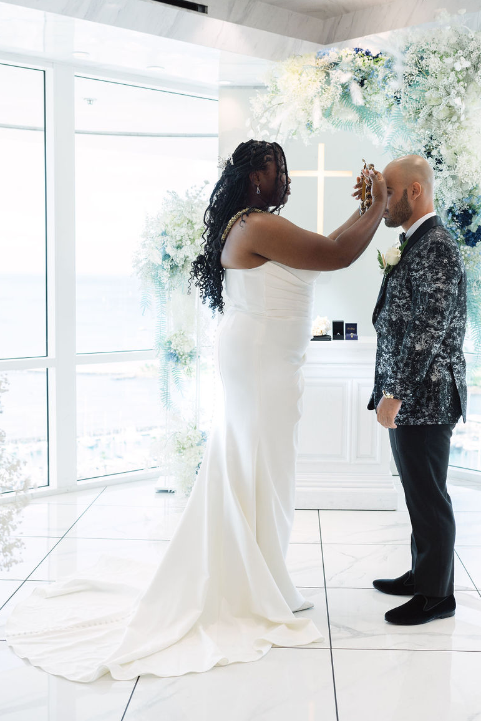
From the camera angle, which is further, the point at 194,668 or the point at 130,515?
the point at 130,515

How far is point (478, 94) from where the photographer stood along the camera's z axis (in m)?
4.35

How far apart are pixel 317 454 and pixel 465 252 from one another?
4.96ft

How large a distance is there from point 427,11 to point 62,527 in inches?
149

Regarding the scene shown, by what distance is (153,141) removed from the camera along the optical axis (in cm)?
581

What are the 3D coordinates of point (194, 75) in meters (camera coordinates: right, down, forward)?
(-0.31, -1.94, 5.49)

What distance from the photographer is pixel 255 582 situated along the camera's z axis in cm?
309

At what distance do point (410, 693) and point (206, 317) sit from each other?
2809 mm

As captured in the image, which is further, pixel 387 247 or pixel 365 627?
pixel 387 247

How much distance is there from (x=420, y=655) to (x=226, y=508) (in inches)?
35.9

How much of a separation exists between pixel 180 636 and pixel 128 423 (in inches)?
118

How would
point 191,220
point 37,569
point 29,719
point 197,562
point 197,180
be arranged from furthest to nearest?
point 197,180 > point 191,220 > point 37,569 > point 197,562 > point 29,719

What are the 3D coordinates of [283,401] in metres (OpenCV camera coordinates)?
(0.17, 0.16, 3.15)

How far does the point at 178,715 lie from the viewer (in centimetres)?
253

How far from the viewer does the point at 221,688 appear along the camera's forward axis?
2.69 meters

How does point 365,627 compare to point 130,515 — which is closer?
point 365,627

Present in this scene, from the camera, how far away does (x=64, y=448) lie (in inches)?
215

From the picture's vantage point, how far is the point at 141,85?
5.69 meters

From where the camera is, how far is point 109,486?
5565mm

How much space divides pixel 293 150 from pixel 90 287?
5.52 ft

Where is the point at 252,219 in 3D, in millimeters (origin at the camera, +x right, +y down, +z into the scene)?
(48, -533, 3041)

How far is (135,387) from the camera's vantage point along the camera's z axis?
5.87 meters

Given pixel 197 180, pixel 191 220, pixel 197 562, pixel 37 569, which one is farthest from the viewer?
pixel 197 180
